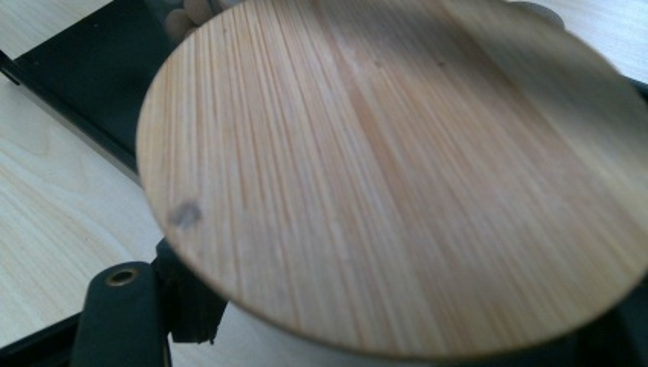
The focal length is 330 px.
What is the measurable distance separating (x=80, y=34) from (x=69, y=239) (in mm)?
154

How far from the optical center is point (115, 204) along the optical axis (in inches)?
6.82

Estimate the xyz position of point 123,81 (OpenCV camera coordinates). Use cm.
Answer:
(-12.5, -6.4, 20.6)

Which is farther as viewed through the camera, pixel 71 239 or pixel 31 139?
pixel 31 139

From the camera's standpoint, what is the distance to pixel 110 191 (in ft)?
0.581

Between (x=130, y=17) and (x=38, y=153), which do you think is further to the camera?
(x=130, y=17)

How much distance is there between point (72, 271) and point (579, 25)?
34.3cm

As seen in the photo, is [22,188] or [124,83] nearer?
[22,188]

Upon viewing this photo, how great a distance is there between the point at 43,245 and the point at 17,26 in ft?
0.657

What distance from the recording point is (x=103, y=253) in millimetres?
160

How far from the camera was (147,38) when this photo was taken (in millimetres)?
226

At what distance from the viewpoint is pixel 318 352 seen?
133 mm

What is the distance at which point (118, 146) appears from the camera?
0.177 meters

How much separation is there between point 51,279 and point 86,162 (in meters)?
0.066

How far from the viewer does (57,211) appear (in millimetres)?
172

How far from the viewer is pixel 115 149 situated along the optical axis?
0.177 metres

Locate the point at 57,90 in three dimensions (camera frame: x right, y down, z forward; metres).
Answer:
(-0.163, -0.057, 0.203)
